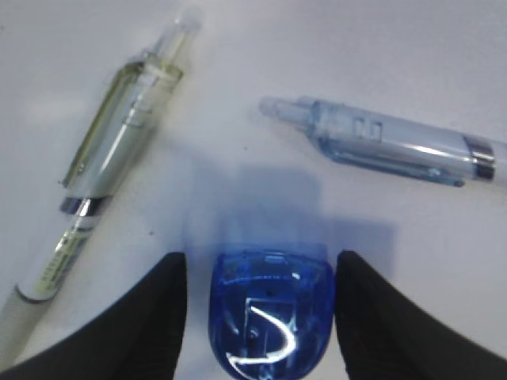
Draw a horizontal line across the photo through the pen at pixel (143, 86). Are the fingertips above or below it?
below
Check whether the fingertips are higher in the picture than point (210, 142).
no
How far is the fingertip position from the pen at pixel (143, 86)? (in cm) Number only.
6.6
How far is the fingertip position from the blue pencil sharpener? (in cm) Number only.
1.0
